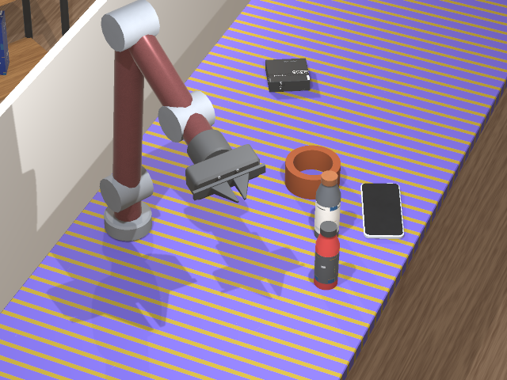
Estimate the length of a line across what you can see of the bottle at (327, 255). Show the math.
Real size ≈ 4.1 cm
Opposite edges: (315, 254), (338, 256)
Size in the image = sqrt((338 - 315)^2 + (256 - 254)^2) = 23 px
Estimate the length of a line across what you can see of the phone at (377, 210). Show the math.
Real size ≈ 7.4 cm
Opposite edges: (362, 212), (400, 209)
Size in the image = sqrt((400 - 362)^2 + (212 - 209)^2) = 38 px
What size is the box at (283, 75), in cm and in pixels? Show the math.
Real size ≈ 8.7 cm
Opposite edges: (266, 76), (308, 74)
Size in the image = sqrt((308 - 266)^2 + (76 - 74)^2) = 42 px
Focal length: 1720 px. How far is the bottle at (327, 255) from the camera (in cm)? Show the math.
Depth = focal length * real size / size in the image = 1720 * 4.1 / 23 = 306.6 cm
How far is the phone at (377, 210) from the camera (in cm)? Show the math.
Depth = focal length * real size / size in the image = 1720 * 7.4 / 38 = 334.9 cm
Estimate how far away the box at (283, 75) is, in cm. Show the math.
Depth = focal length * real size / size in the image = 1720 * 8.7 / 42 = 356.3 cm
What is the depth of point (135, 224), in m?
3.161
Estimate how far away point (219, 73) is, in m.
3.588
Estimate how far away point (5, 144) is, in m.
3.264
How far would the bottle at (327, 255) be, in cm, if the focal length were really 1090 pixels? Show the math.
Depth = focal length * real size / size in the image = 1090 * 4.1 / 23 = 194.3 cm
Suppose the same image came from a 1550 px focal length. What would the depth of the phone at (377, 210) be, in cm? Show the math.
Depth = focal length * real size / size in the image = 1550 * 7.4 / 38 = 301.8 cm
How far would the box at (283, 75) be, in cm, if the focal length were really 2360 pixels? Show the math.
Depth = focal length * real size / size in the image = 2360 * 8.7 / 42 = 488.9 cm
